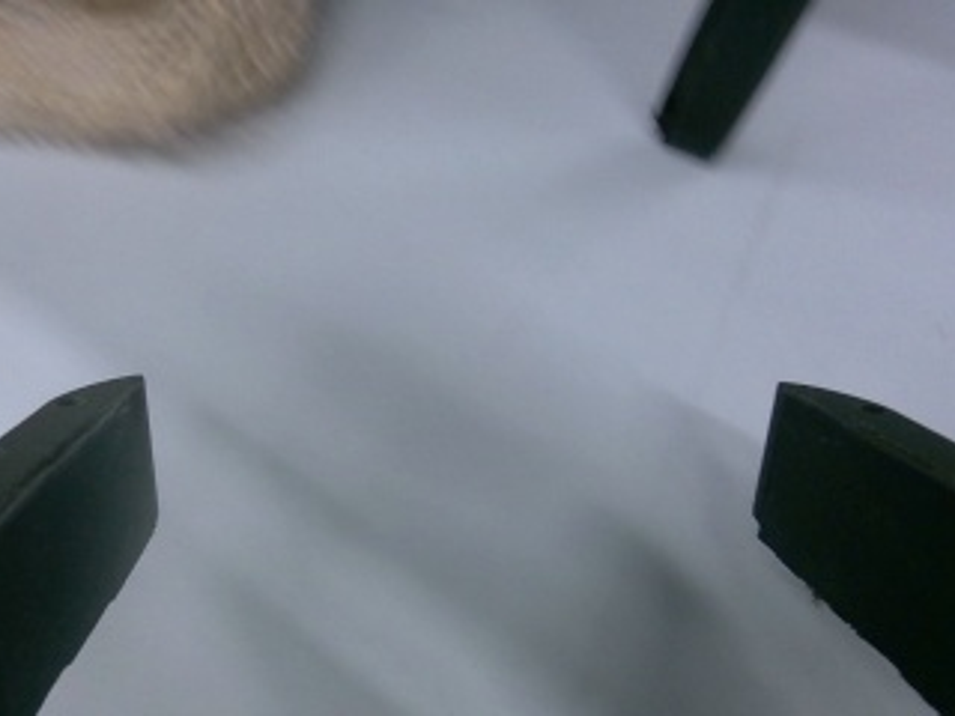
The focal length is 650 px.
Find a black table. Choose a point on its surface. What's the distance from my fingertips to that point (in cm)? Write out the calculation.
Where the fingertips would meet: at (444, 395), depth ~ 11.2 cm
Black table: at (717, 70), depth ~ 13.5 cm
Forward = object depth - fingertip depth = 13.5 - 11.2 = 2.3 cm
Right of the fingertips ~ 5.9 cm
Down from the fingertips ~ -6.7 cm
Straight-line distance = sqrt(forward**2 + right**2 + down**2) = sqrt(2.3**2 + 5.9**2 + (-6.7)**2) = 9.2 cm
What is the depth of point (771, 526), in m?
0.085
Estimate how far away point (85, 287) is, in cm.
13.4
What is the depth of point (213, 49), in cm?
14.3
